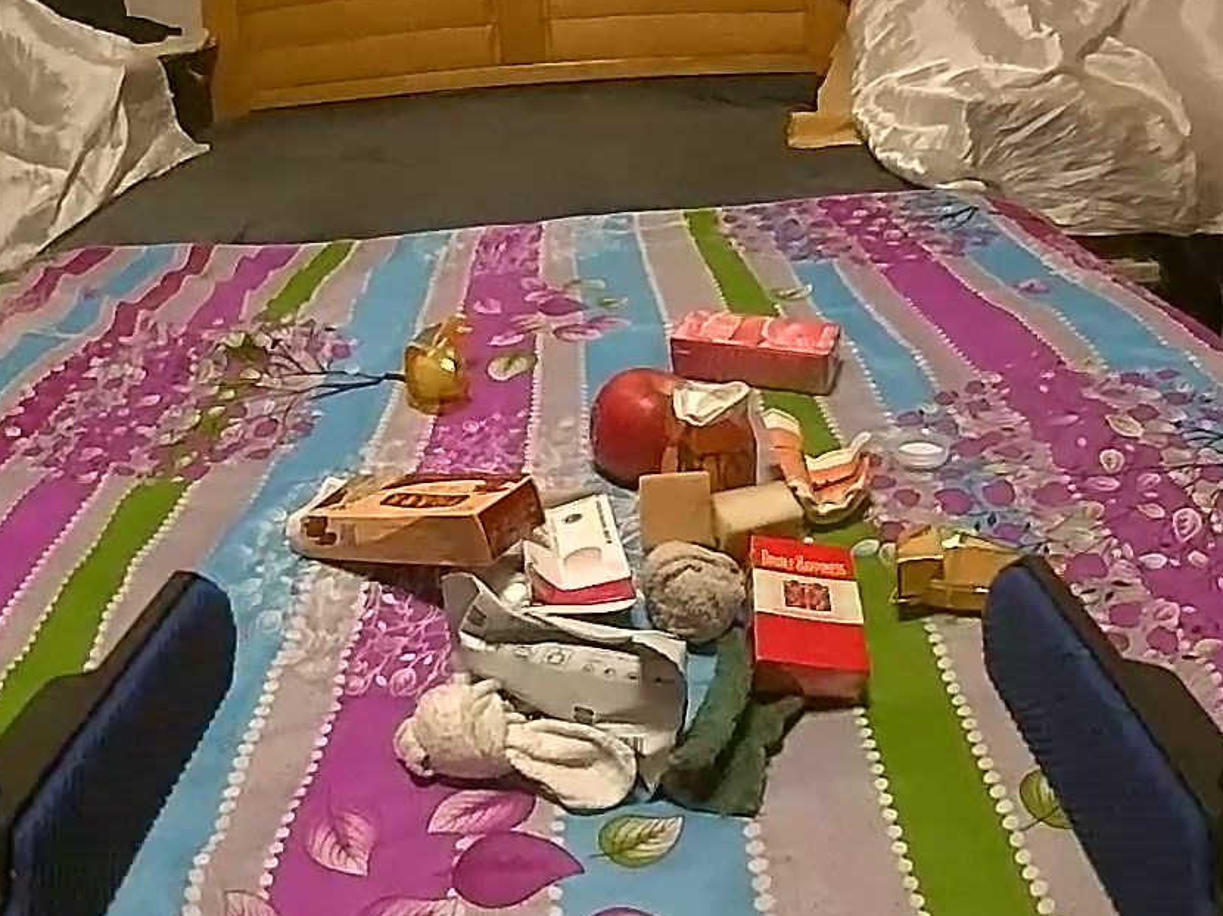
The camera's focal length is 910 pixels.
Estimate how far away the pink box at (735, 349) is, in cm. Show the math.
True span ≈ 14.0 cm
Edge pixels: (668, 344), (840, 359)
Span in the image = √((840 - 668)² + (359 - 344)²) = 173 px
Depth = focal length · true span / span in the image = 910 · 14.0 / 173 = 73.6 cm
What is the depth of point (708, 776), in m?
0.346
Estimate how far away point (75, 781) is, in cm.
7.0
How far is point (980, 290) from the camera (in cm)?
86.1
